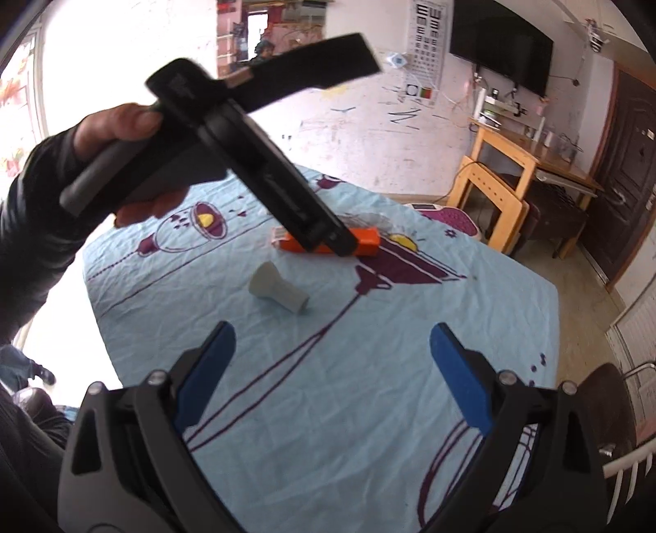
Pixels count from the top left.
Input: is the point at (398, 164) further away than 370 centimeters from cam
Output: no
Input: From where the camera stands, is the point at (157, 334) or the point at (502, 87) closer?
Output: the point at (157, 334)
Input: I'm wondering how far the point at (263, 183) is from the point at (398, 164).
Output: about 162.5 centimeters
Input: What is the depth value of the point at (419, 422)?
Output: about 14.6 centimeters
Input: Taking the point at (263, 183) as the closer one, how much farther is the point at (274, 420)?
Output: about 3.3 centimeters
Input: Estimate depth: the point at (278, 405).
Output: about 15.2 centimeters
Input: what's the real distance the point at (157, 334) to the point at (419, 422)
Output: about 22.5 centimeters
